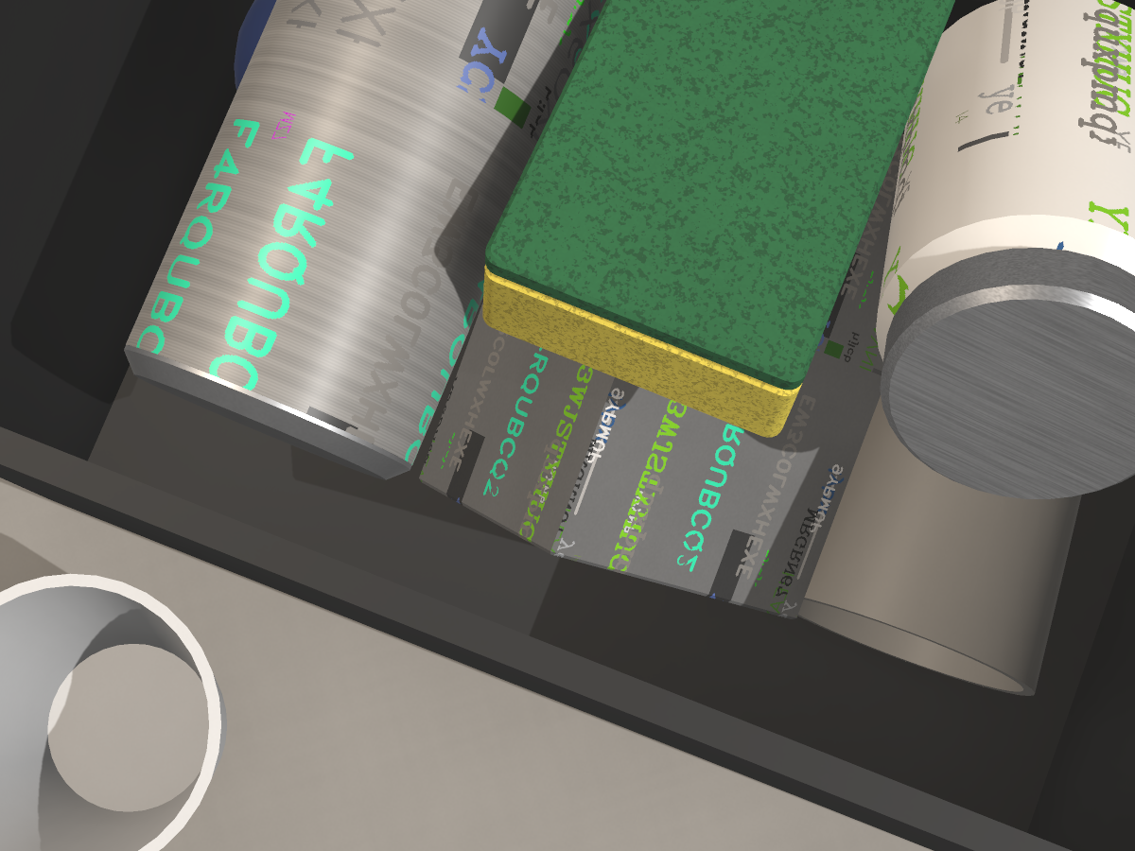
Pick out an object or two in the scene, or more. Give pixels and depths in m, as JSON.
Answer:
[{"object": "jar", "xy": [1018, 253], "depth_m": 0.371}]

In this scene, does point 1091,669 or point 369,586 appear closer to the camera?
point 369,586

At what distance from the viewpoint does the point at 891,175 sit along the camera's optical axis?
18.26 inches

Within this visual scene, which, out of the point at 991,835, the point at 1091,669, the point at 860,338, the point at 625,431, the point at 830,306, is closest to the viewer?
the point at 991,835

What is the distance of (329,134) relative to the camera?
1.248ft

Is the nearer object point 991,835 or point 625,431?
point 991,835

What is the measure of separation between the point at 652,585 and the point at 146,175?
0.181 meters

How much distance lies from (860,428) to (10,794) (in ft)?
0.790

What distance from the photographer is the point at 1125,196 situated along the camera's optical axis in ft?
1.249

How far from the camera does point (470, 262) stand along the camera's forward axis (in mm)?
396

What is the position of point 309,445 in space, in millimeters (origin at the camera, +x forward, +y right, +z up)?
(393, -54, -4)

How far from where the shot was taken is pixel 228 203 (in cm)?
38.5

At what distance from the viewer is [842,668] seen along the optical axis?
1.770 ft

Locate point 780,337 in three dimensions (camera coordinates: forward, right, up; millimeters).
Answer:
(367, 41, 17)

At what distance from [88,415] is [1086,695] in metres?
0.290

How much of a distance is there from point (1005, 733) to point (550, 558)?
0.455ft

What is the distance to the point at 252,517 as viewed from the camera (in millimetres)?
545

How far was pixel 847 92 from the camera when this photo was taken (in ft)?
1.277
